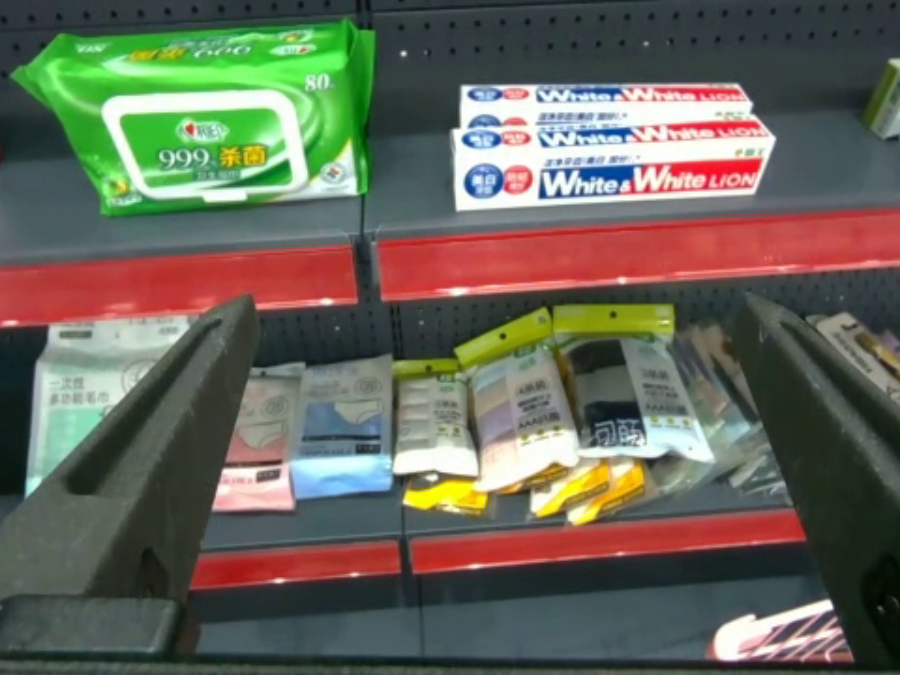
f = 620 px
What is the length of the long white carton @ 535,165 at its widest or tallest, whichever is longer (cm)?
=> 19.9 cm.
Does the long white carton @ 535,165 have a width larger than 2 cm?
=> Yes.
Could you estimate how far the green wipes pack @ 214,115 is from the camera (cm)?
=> 36.5 cm.
